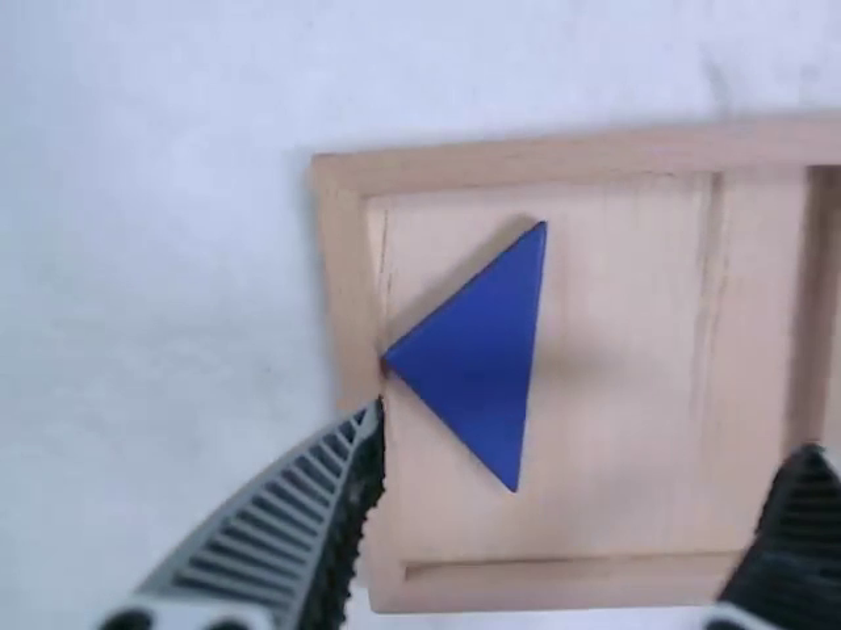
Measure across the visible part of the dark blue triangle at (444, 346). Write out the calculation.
Physical span ≈ 3.5 cm
Edge pixels: (396, 341), (532, 357)
Span in the image = √((532 − 396)² + (357 − 341)²) = 137 px
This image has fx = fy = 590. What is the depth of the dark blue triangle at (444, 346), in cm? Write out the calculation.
Distance = focal length × physical span / span in the image = 590 × 3.5 / 137 = 15.1 cm
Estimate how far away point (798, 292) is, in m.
0.143
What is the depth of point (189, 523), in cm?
17.2
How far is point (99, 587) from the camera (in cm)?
18.4
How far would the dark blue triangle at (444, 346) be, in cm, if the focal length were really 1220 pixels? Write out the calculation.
Distance = focal length × physical span / span in the image = 1220 × 3.5 / 137 = 31.2 cm
